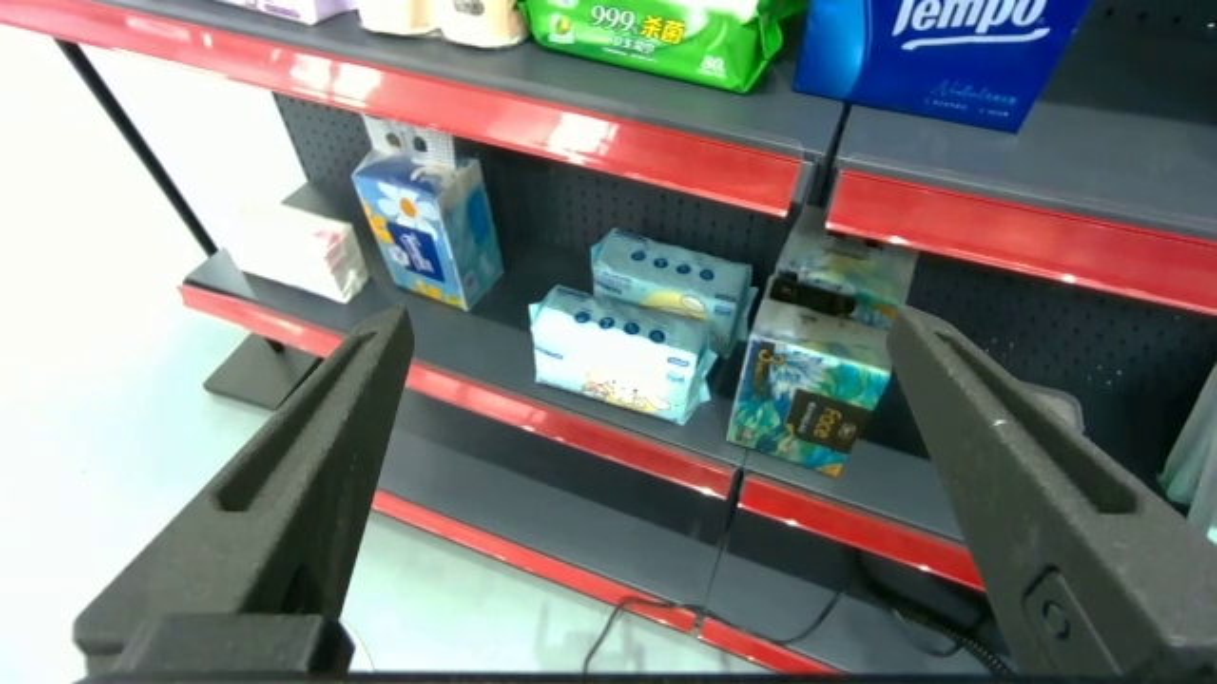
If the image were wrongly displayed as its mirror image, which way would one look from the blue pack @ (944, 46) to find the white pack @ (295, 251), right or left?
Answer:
Right.
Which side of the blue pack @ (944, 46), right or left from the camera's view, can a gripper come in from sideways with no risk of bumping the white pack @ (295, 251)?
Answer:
Right.
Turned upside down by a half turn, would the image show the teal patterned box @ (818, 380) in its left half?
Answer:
Yes.
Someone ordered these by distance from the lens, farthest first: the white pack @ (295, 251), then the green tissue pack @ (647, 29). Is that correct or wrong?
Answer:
Correct.
